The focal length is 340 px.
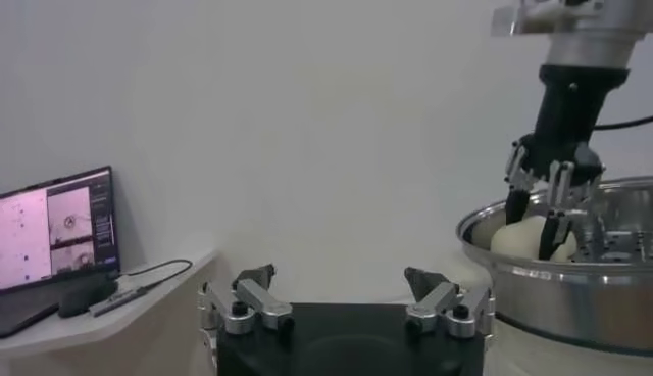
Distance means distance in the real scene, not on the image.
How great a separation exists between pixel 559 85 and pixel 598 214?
0.246 meters

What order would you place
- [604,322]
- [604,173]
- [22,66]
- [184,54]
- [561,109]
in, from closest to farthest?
[604,322] < [561,109] < [604,173] < [184,54] < [22,66]

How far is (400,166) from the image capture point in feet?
2.348

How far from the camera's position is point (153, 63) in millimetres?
786

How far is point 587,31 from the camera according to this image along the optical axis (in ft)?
0.927

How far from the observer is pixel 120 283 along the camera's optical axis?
0.643 metres

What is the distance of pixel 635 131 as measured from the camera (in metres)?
0.635

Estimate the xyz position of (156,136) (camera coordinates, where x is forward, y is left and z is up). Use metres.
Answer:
(0.798, 0.409, 0.126)

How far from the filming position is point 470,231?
434mm

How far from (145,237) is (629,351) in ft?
2.908

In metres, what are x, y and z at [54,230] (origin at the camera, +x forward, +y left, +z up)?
(0.810, 0.667, -0.100)

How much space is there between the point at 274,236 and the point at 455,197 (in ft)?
1.330

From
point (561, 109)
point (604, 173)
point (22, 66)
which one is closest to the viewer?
point (561, 109)

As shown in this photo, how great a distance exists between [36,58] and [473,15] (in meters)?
1.039

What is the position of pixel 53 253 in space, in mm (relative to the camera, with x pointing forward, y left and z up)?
(803, 663, -155)

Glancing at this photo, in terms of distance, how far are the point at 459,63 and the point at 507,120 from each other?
0.149 m

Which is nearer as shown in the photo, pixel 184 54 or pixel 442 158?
pixel 442 158

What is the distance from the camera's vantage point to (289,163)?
753 millimetres

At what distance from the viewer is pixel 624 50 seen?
0.284 m

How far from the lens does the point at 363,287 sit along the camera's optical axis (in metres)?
0.750

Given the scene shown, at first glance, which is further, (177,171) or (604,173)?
(177,171)

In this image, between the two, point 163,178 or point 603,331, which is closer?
point 603,331

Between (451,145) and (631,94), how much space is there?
33.6 cm
